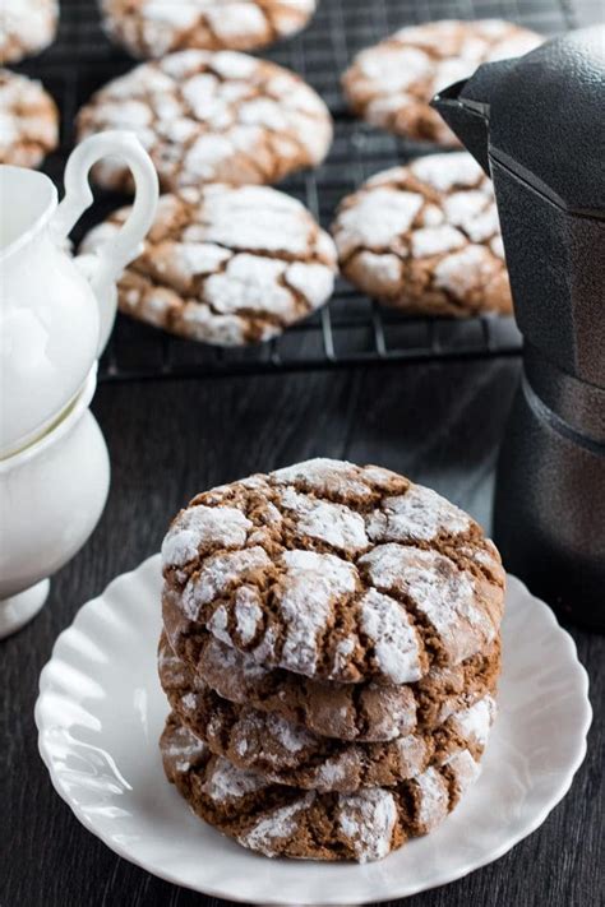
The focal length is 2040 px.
[request] Can I get the width of the stack of cookies? Use cm. Tell me briefly.
[reply] 7.1 cm wide.
[request] What would the crinkle cookie at (333, 574) measure tip to tip? Use cm. Tell me briefly.
[reply] around 7.2 cm
[request] Checking: how far is the stack of cookies from my camera right now? Use cm. Tell me briefly.
[reply] Roughly 41.4 cm from the viewpoint.
[request] What is the Euclidean distance between the stack of cookies at (327, 658) and the crinkle cookie at (333, 574)? Use cm. Tell me briefly.
[reply] Around 2.2 cm, point to point.
[request] What distance separates the crinkle cookie at (333, 574) from the camera? Use cm. Tell me briefly.
[reply] Around 42.9 cm.
